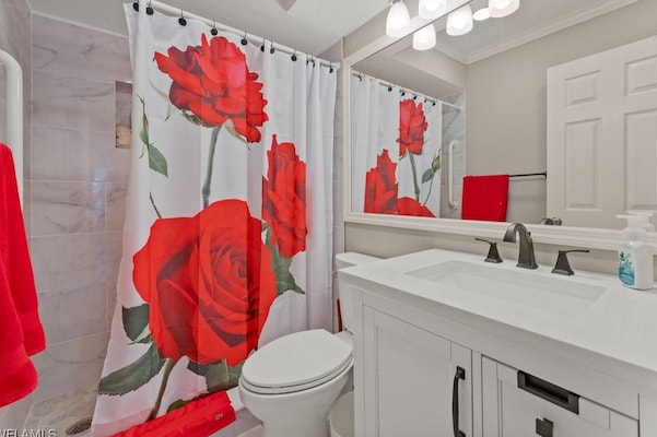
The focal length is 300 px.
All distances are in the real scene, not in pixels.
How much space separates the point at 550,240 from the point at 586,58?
593mm

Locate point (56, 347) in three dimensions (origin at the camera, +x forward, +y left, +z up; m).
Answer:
(1.67, 1.49, -0.71)

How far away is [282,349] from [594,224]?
1267mm

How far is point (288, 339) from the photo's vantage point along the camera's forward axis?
1444mm

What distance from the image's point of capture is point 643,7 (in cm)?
84

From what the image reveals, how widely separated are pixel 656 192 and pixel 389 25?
123 cm

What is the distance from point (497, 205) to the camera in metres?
1.18

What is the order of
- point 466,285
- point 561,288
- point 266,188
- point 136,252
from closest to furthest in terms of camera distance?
point 561,288 < point 466,285 < point 136,252 < point 266,188

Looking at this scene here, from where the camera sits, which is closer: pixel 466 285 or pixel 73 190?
pixel 466 285

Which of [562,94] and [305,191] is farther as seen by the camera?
[305,191]

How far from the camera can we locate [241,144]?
4.99 ft

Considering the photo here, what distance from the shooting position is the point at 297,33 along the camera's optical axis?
1.76 meters

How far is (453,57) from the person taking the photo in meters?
1.32

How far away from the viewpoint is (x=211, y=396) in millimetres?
1524

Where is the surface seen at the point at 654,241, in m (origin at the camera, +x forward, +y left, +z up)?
(0.82, -0.90, -0.06)

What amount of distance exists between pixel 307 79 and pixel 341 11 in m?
0.38

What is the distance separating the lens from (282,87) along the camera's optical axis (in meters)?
1.66

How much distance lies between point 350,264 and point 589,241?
100 centimetres

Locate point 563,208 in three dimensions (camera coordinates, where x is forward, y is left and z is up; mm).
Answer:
(1001, -792, 35)

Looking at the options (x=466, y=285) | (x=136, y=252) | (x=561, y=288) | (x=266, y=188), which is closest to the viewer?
(x=561, y=288)

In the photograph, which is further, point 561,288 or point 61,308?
point 61,308

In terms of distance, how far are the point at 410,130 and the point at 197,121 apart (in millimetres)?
1066

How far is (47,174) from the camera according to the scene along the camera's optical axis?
1.63 meters
